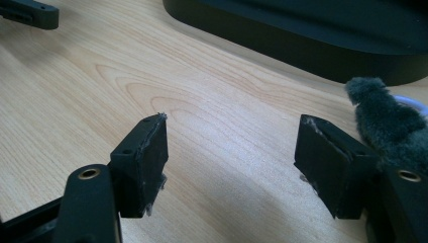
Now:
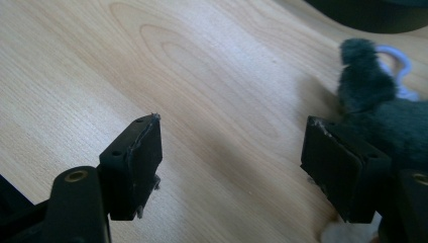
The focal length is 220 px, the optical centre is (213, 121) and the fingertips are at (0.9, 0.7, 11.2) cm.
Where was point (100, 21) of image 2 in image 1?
[116, 98]
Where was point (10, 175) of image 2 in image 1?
out of view
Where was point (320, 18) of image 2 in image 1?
[319, 80]
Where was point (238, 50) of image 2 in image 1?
[245, 111]
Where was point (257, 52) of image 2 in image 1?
[265, 111]
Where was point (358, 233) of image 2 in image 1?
out of view
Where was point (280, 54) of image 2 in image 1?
[287, 111]
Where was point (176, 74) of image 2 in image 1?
[183, 136]
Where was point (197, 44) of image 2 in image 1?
[204, 108]
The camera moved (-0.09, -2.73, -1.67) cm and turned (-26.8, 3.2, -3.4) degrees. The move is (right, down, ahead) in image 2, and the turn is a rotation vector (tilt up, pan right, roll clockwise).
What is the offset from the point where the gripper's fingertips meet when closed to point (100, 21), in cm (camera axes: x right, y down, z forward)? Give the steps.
In image 1: (116, 98)
Lens distortion: small
Corrected for the turn = (116, 98) rotated by (26.8, -3.2, 3.4) degrees = (85, -32)
Shift in y = -32 - 21 = -53 px
Pixels from centre = -32 - 121 = -153 px
Depth = (focal length × move down - pixels from centre × move ahead) / shift = (220 × (-2.73) - (-153) × (-1.67)) / (-53) = (-600.6 - 255.51) / (-53) = -856.11 / (-53) = 16.2 cm
Right of the camera = (x - centre x) × depth / focal length = (100 - 213) × 16.2 / 220 = -8.3 cm
Down from the camera = (y - centre y) × depth / focal length = (21 - 121) × 16.2 / 220 = -7.4 cm
From the fingertips = (right, down, depth) - fingertips = (-8.3, -7.4, 16.2) - (0.9, 0.7, 11.2) = (-9.2, -8.1, 5.0) cm
Is that point where the fingertips would close? no
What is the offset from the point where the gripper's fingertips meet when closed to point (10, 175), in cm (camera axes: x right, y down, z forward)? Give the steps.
In image 1: out of view, so can't triangulate
Depth by eye ≈ 14.5 cm
Right of the camera = (x - centre x) × depth / focal length = (10 - 213) × 14.5 / 220 = -13.4 cm
Down from the camera = (y - centre y) × depth / focal length = (175 - 121) × 14.5 / 220 = 3.6 cm
From the fingertips = (right, down, depth) - fingertips = (-13.4, 3.6, 14.5) - (0.9, 0.7, 11.2) = (-14.3, 2.9, 3.3) cm
Is that point where the fingertips would close? no
